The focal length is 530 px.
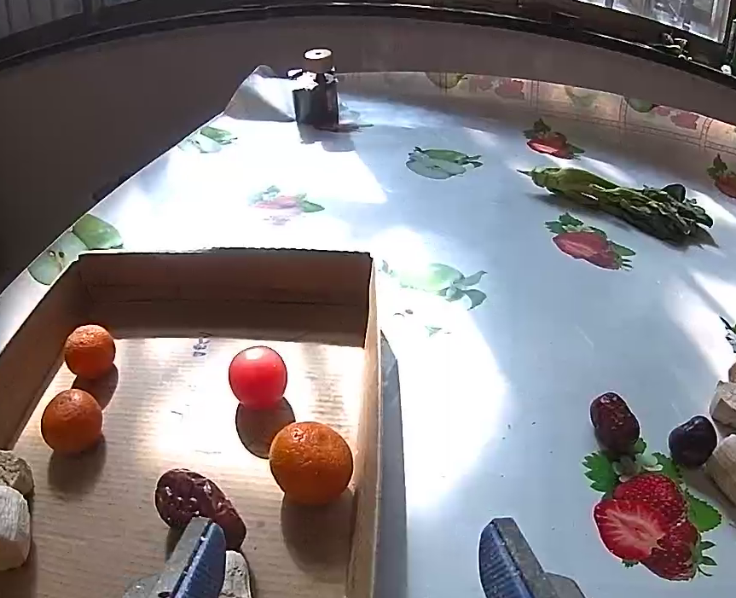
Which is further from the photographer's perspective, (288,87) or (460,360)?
(288,87)

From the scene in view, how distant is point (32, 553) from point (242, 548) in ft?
0.334

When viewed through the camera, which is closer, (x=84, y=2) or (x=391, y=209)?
(x=391, y=209)

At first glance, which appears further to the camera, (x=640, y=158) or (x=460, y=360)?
(x=640, y=158)

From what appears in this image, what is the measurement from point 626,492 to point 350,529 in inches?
5.32

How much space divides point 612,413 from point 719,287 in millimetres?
238

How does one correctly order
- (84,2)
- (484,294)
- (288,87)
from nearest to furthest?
(484,294)
(288,87)
(84,2)

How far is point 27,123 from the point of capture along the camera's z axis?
140.9 centimetres

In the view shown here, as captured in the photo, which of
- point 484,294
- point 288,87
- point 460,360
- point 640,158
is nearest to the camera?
point 460,360

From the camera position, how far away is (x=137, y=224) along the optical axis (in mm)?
421

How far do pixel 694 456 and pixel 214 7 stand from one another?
1544 mm

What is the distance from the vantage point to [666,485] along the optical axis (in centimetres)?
22.2

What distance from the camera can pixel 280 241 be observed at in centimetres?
40.0

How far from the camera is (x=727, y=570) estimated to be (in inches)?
7.10

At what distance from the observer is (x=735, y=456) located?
8.14 inches

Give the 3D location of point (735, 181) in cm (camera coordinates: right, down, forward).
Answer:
(50.6, -18.8, 58.9)

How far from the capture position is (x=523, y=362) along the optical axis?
29.4cm

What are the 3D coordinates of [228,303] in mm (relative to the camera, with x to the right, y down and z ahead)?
(-87, 1, 324)

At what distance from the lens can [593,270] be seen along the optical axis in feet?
1.243

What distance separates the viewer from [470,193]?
48.2cm

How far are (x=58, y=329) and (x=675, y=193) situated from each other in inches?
21.69

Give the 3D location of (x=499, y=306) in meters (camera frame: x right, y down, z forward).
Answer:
(0.085, 0.004, 0.336)

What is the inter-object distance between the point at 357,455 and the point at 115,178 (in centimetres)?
157.4
